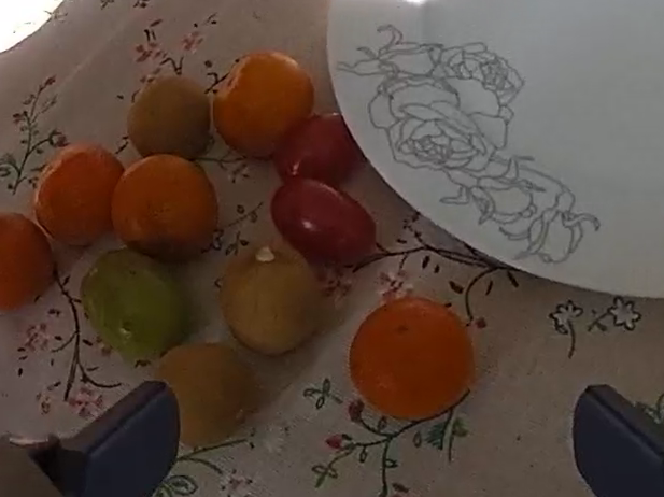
1. To place a cup beside the orange at (412, 357) on the side away from the green fruit at (130, 299), should it go left or right of the orange at (412, 357) in the image? Return JSON.
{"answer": "right"}
2. From the camera's view, the orange at (412, 357) is on which side of the green fruit at (130, 299): right or left? Return JSON.
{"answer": "right"}
